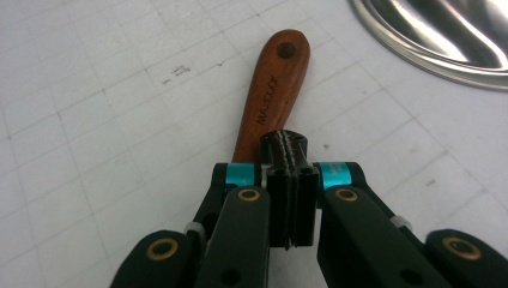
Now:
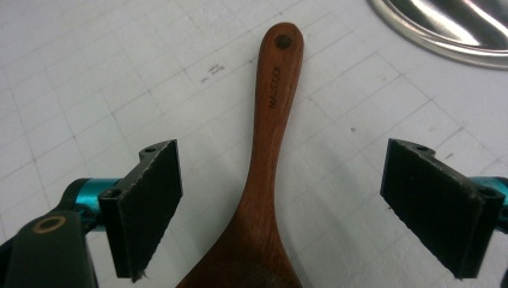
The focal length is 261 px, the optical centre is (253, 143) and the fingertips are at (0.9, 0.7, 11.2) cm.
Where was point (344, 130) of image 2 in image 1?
[316, 146]
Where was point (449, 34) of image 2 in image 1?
[436, 48]
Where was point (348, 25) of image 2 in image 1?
[329, 32]
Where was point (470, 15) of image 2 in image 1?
[458, 28]
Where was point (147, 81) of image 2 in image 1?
[103, 79]
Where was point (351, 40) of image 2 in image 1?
[331, 47]
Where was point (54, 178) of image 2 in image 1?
out of view
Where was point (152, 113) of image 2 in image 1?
[104, 115]
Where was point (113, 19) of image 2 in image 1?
[75, 10]
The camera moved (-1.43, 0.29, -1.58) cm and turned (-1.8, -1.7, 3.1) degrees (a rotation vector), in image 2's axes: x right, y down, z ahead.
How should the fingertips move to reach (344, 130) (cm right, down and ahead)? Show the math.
Match in image 1: (316, 146)
Lens distortion: small
Without the rotation = (316, 146) rotated by (1.8, 1.7, -3.1) degrees = (324, 134)
Shift in x = 324 - 344 = -20 px
Pixels from centre = 324 - 253 = 71 px
Depth = (focal length * move right - pixels from centre * move ahead) / shift = (261 * (-1.43) - 71 * (-1.58)) / (-20) = (-373.23 - (-112.18)) / (-20) = -261.05 / (-20) = 13.1 cm
Right of the camera = (x - centre x) * depth / focal length = (344 - 253) * 13.1 / 261 = 4.6 cm
Down from the camera = (y - centre y) * depth / focal length = (130 - 143) * 13.1 / 261 = -0.7 cm
From the fingertips = (right, down, depth) - fingertips = (4.6, -0.7, 13.1) - (0.9, 0.7, 11.2) = (3.7, -1.4, 1.9) cm
Between the fingers? no
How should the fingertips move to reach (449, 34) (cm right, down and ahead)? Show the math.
Match in image 1: (436, 48)
Lens distortion: small
Without the rotation = (436, 48) rotated by (1.8, 1.7, -3.1) degrees = (444, 26)
Shift in y = 26 - 34 = -8 px, too small to triangulate
Depth by eye ≈ 13.9 cm
Right of the camera = (x - centre x) * depth / focal length = (449 - 253) * 13.9 / 261 = 10.4 cm
Down from the camera = (y - centre y) * depth / focal length = (34 - 143) * 13.9 / 261 = -5.8 cm
From the fingertips = (right, down, depth) - fingertips = (10.4, -5.8, 13.9) - (0.9, 0.7, 11.2) = (9.5, -6.5, 2.7) cm
Between the fingers? no
